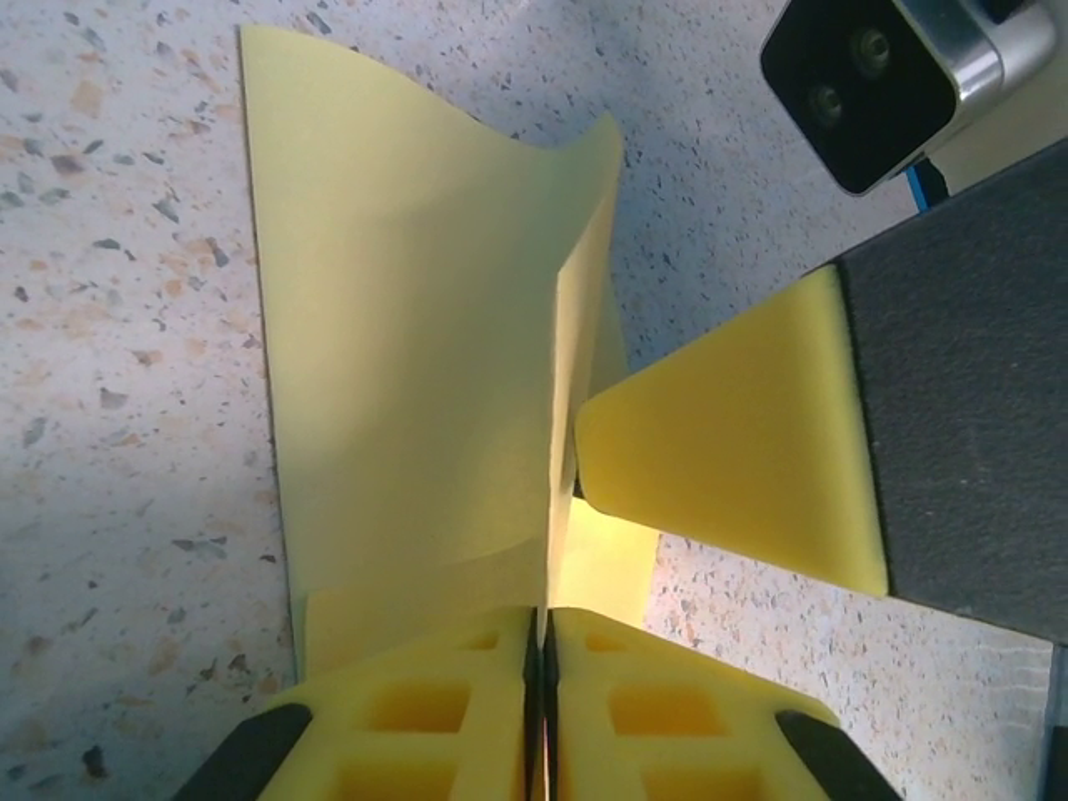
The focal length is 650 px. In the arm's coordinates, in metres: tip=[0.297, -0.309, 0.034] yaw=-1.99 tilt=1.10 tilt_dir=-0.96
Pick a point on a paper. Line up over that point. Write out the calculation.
Paper: at (436, 249)
Spot straight below the gripper: (542, 638)
Error right in the image: about -0.009 m
Error up in the image: about 0.074 m
Image right, in the arm's axes = (cos(yaw), sin(yaw)) = (cos(-1.99), sin(-1.99)) = (-0.407, -0.913)
Image up, in the arm's axes = (-sin(yaw), cos(yaw)) = (0.913, -0.407)
Move = error right * image right + error up * image up = -0.009 * (-0.407, -0.913) + 0.074 * (0.913, -0.407) = (0.071, -0.022) m
Goal = tip + move = (0.297, -0.309) + (0.071, -0.022) = (0.368, -0.331) m
Length of the move = sqrt(0.071^2 + (-0.022)^2) = 0.074 m
Already lined up (within 0.02 m)? 0.074 >= 0.02, so no
